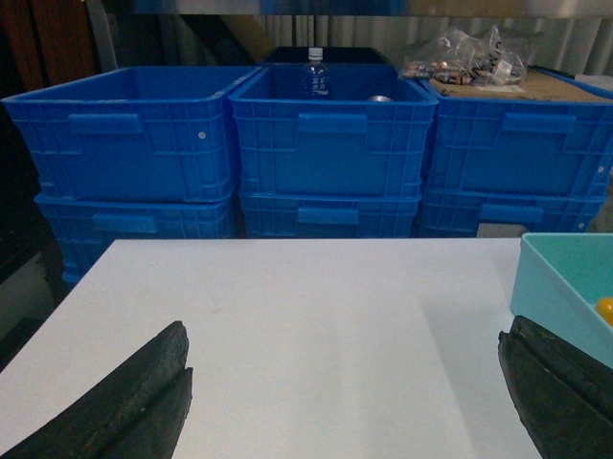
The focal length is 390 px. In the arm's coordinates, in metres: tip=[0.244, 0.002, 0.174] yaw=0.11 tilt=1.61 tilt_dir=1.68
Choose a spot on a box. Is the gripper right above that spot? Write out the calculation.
Box: pixel (561, 287)
Spot straight below the gripper: below the image
Error right in the image ≈ 0.223 m
Error up in the image ≈ 0.218 m
Image right, in the arm's axes = (cos(yaw), sin(yaw)) = (cos(0.11), sin(0.11)) = (0.994, 0.110)
Image up, in the arm's axes = (-sin(yaw), cos(yaw)) = (-0.110, 0.994)
Move = error right × image right + error up × image up = 0.223 × (0.994, 0.110) + 0.218 × (-0.110, 0.994) = (0.198, 0.241) m
Target = tip + move = (0.244, 0.002) + (0.198, 0.241) = (0.442, 0.243) m
Distance to move = √(0.198² + 0.241²) = 0.312 m
Lined up (within 0.02 m)? 0.312 ≥ 0.02, so no
